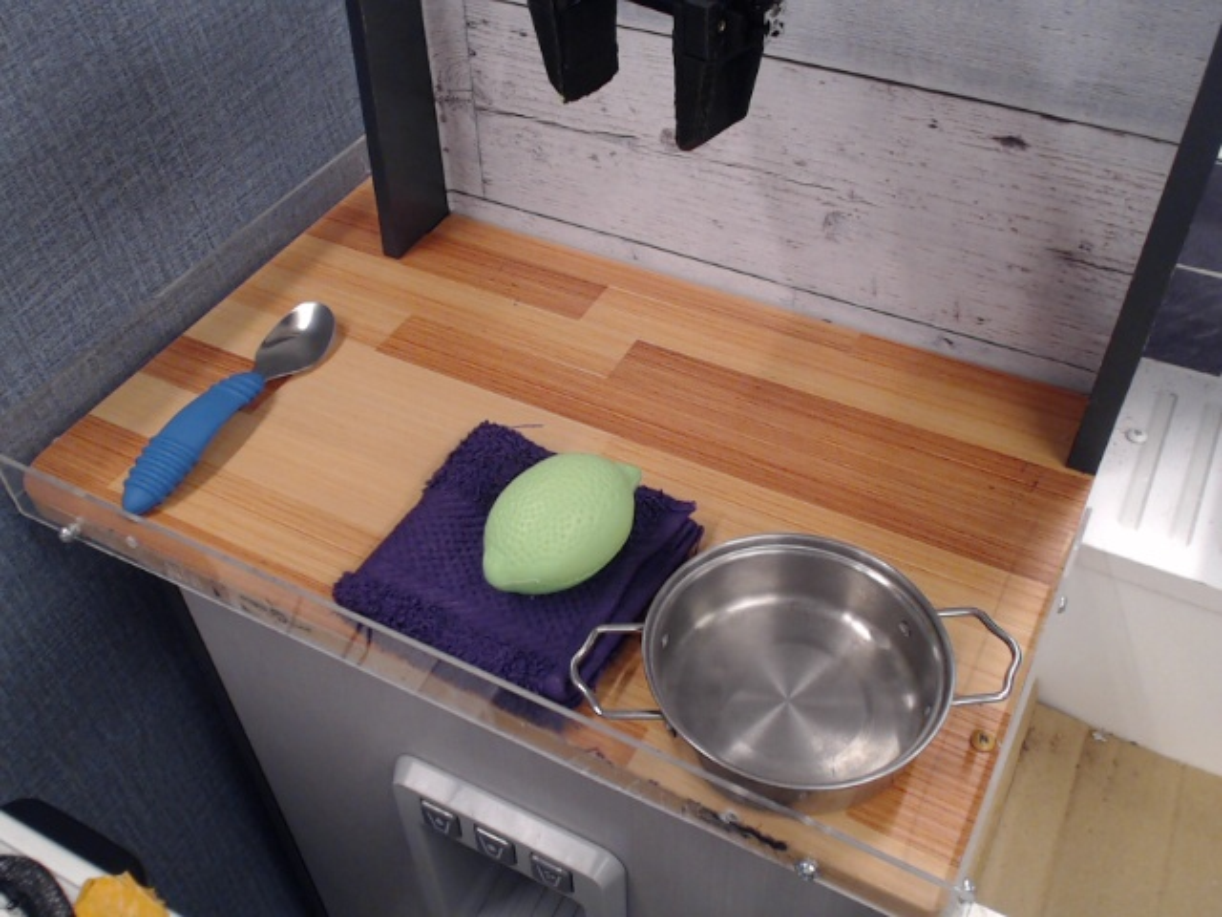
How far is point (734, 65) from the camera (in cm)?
36.6
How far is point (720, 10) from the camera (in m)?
0.336
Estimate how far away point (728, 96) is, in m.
0.371
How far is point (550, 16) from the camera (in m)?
0.381
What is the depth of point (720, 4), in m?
0.335
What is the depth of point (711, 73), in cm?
34.6
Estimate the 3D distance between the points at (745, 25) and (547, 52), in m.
0.084
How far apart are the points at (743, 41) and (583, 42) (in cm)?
7.8
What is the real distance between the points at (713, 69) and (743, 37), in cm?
1.3
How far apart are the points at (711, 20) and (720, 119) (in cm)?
4.3
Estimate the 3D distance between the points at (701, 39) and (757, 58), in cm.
2.9
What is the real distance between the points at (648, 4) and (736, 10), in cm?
3.6
